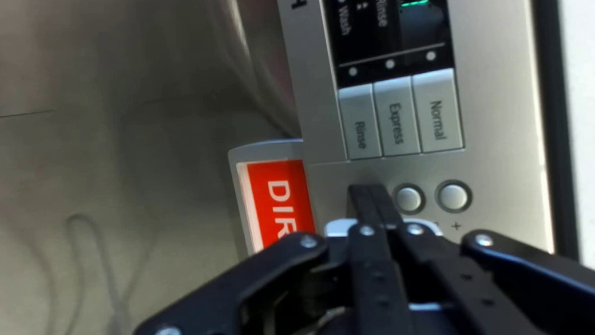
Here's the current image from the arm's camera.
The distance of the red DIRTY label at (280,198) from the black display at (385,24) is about 103 mm.
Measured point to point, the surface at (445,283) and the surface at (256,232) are 154 mm apart.
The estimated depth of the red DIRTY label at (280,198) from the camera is 223 mm.
